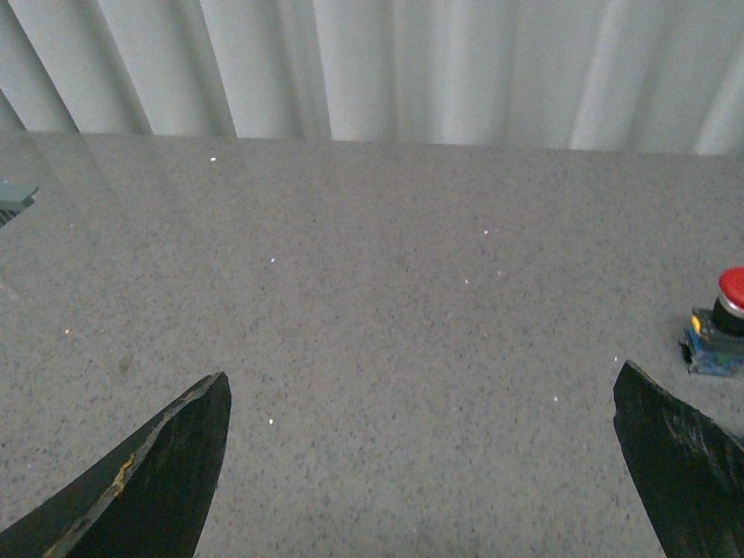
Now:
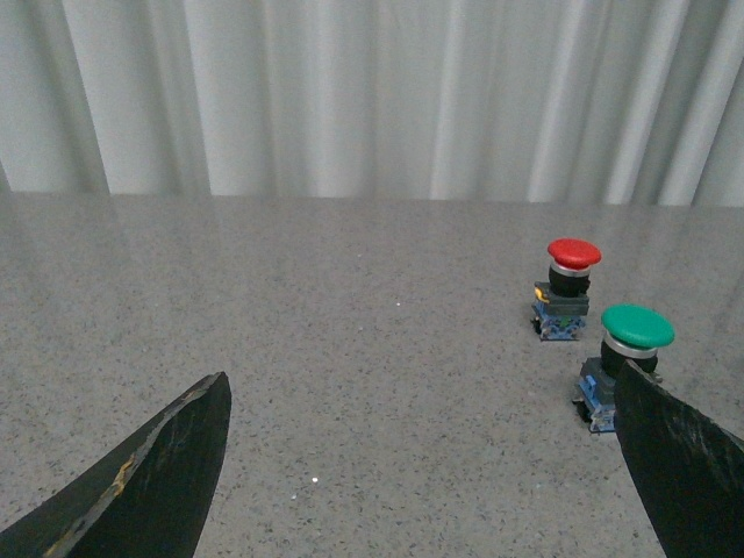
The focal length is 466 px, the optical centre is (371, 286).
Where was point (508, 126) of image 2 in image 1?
[685, 56]
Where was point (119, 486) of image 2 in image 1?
on the gripper
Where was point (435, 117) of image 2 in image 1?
[588, 50]
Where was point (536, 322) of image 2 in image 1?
[685, 343]
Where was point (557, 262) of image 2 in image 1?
[726, 297]
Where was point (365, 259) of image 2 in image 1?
[491, 235]
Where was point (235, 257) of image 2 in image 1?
[356, 226]
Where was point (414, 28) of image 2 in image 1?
out of view
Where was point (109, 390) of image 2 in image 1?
[249, 382]
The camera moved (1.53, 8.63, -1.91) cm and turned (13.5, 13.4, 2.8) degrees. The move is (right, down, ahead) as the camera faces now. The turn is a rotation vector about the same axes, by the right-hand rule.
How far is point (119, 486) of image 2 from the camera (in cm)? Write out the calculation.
Same point in image 1: it moves with the camera, so can't triangulate
Estimated depth ≈ 6.5 cm
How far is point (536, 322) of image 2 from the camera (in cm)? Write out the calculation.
Same point in image 1: (685, 343)
Lens distortion: small
Corrected for the turn = (685, 343) rotated by (-13.5, -13.4, -2.8) degrees = (562, 434)
Disparity in y = 434 − 322 = 112 px
Pixels from centre = 434 − 286 = 148 px
Depth = (focal length × move down − pixels from centre × move ahead) / disparity = (466 × 8.63 − 148 × (-1.91)) / 112 = (4021.58 − (-282.68)) / 112 = 4304.26 / 112 = 38.4 cm
